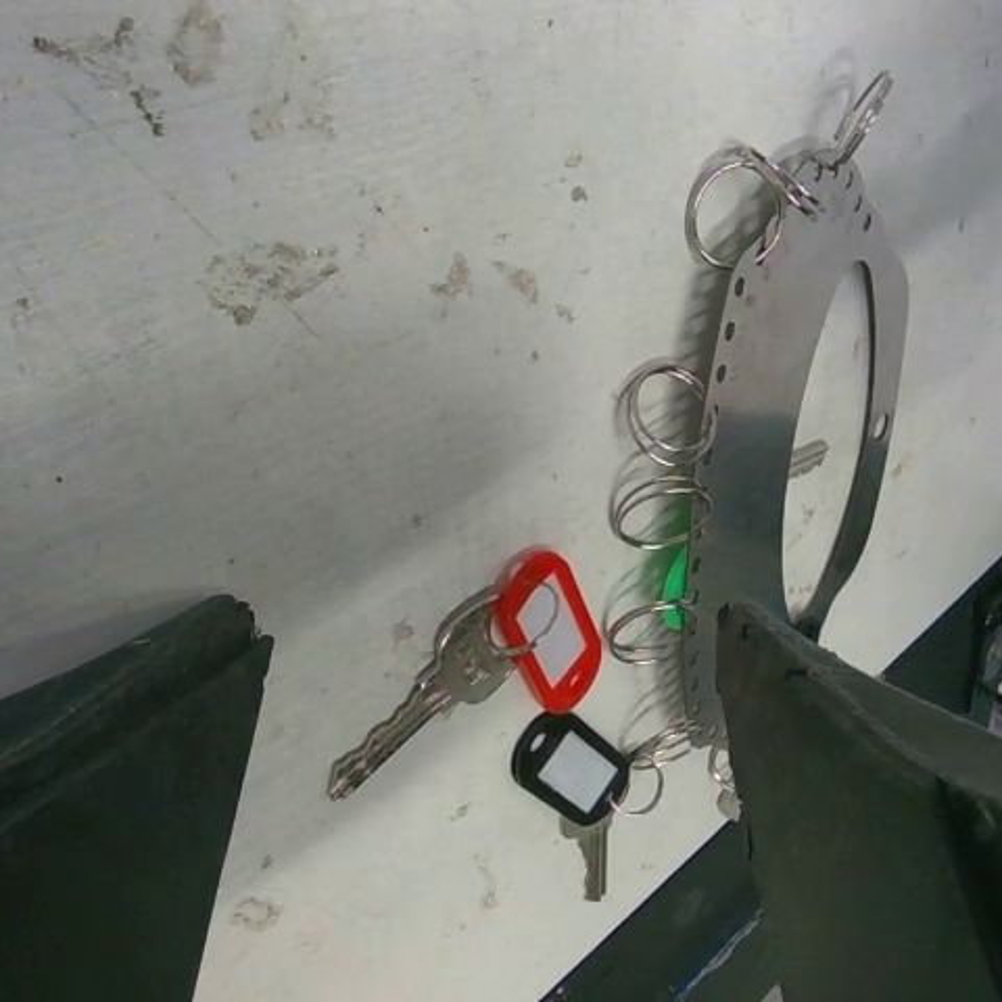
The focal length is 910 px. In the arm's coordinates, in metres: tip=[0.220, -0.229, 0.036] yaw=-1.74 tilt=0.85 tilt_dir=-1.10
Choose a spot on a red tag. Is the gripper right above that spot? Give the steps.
Red tag: at (564, 656)
Going straight down, the gripper lands at: (381, 555)
Gap right in the image ≈ 0.048 m
Gap up in the image ≈ -0.043 m
Image right, in the arm's axes = (cos(yaw), sin(yaw)) = (cos(-1.74), sin(-1.74)) = (-0.168, -0.986)
Image up, in the arm's axes = (-sin(yaw), cos(yaw)) = (0.986, -0.168)
Move = gap right × image right + gap up × image up = 0.048 × (-0.168, -0.986) + (-0.043) × (0.986, -0.168) = (-0.050, -0.040) m
Goal = tip + move = (0.220, -0.229) + (-0.050, -0.040) = (0.170, -0.269) m
Distance to move = √((-0.050)² + (-0.040)²) = 0.064 m
Lined up (within 0.02 m)? 0.064 ≥ 0.02, so no
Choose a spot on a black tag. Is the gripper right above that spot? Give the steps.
Black tag: at (570, 767)
Going straight down, the gripper lands at: (381, 555)
Gap right in the image ≈ 0.051 m
Gap up in the image ≈ -0.078 m
Image right, in the arm's axes = (cos(yaw), sin(yaw)) = (cos(-1.74), sin(-1.74)) = (-0.168, -0.986)
Image up, in the arm's axes = (-sin(yaw), cos(yaw)) = (0.986, -0.168)
Move = gap right × image right + gap up × image up = 0.051 × (-0.168, -0.986) + (-0.078) × (0.986, -0.168) = (-0.085, -0.037) m
Goal = tip + move = (0.220, -0.229) + (-0.085, -0.037) = (0.135, -0.266) m
Distance to move = √((-0.085)² + (-0.037)²) = 0.093 m
Lined up (within 0.02 m)? 0.093 ≥ 0.02, so no
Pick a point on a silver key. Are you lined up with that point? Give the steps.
Silver key: at (464, 669)
Going straight down, the gripper lands at: (381, 555)
Gap right in the image ≈ 0.019 m
Gap up in the image ≈ -0.033 m
Image right, in the arm's axes = (cos(yaw), sin(yaw)) = (cos(-1.74), sin(-1.74)) = (-0.168, -0.986)
Image up, in the arm's axes = (-sin(yaw), cos(yaw)) = (0.986, -0.168)
Move = gap right × image right + gap up × image up = 0.019 × (-0.168, -0.986) + (-0.033) × (0.986, -0.168) = (-0.036, -0.013) m
Goal = tip + move = (0.220, -0.229) + (-0.036, -0.013) = (0.184, -0.242) m
Distance to move = √((-0.036)² + (-0.013)²) = 0.038 m
Lined up (within 0.02 m)? 0.038 ≥ 0.02, so no
